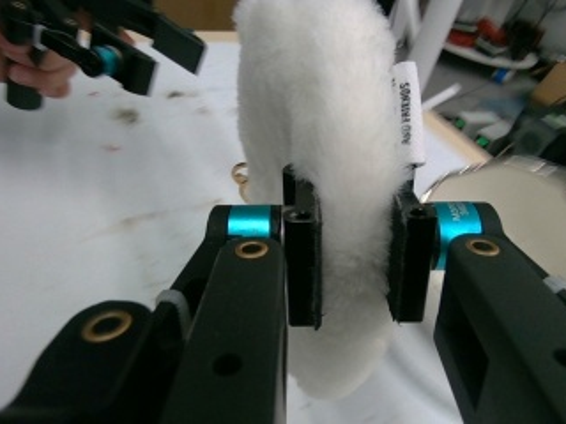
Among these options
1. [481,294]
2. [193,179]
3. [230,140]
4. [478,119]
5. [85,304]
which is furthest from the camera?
[478,119]

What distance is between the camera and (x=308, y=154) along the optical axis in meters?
0.10

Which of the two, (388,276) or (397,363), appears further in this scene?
(397,363)

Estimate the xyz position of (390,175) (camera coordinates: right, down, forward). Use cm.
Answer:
(2.8, -0.9, 9.9)

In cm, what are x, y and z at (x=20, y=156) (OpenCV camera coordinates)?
(-21.3, -4.5, 32.9)

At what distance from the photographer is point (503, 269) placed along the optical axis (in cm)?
6.4

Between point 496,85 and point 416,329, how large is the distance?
2639 millimetres

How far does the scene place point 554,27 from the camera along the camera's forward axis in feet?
7.65

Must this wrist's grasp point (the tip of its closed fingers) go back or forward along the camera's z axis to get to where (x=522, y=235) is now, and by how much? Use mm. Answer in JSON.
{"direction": "forward", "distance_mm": 125}

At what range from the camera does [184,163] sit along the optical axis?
1.166 feet

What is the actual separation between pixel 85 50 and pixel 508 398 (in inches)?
10.03

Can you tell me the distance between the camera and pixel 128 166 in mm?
341

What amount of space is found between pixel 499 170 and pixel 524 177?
0.052 feet

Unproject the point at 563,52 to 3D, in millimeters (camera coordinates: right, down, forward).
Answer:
(1808, -1035, 2322)

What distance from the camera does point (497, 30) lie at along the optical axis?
238.4 centimetres

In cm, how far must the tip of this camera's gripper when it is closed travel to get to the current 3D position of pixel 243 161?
27.2

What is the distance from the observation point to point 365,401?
219 millimetres

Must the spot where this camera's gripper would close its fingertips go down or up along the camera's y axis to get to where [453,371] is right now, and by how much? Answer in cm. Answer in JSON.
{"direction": "down", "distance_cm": 2.4}

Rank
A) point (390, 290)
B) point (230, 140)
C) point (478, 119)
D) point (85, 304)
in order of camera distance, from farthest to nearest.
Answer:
point (478, 119), point (230, 140), point (85, 304), point (390, 290)

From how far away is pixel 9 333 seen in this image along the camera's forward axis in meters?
0.22

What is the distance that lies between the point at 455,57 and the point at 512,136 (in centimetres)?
154.4

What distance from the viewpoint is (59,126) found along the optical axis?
36.6 cm

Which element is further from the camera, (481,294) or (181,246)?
(181,246)

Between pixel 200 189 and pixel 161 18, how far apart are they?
0.431 ft

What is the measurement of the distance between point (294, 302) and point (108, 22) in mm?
272

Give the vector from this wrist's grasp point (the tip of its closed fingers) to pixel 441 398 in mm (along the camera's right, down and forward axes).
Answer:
(76, 104, 109)

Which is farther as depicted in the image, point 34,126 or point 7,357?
point 34,126
